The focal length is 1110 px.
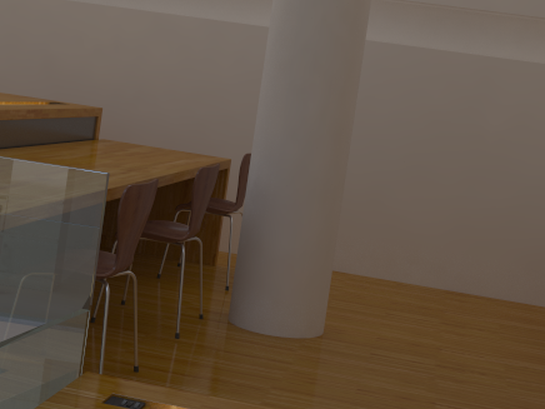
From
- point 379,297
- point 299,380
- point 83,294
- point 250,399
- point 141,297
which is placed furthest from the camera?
point 379,297

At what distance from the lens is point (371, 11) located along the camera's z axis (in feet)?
21.9

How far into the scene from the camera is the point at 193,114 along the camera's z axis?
6710 mm

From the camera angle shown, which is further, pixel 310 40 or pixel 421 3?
pixel 421 3

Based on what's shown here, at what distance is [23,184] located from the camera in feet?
9.94

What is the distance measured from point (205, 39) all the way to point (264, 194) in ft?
7.05

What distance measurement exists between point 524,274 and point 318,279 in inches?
81.2

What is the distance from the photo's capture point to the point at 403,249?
6563mm

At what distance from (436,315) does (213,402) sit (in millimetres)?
2961

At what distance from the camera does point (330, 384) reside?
4157 mm

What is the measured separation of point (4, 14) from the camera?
6862mm

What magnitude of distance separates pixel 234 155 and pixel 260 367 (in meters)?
2.60

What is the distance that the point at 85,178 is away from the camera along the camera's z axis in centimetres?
301

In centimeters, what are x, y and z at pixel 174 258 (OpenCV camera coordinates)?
(-55, 30, 627)

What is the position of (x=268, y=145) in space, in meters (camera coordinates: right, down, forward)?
(-0.02, -0.25, 4.75)

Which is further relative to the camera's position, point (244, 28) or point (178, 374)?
point (244, 28)

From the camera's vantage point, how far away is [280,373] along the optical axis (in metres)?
4.21

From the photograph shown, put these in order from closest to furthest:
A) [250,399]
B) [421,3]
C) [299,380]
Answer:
[250,399] → [299,380] → [421,3]

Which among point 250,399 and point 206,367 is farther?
point 206,367

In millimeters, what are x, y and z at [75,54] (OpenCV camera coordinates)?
(-1220, -929, 6806)

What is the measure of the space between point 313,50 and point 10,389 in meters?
2.40

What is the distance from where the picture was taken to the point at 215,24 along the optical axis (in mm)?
6637

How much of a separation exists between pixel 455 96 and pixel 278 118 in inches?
79.6
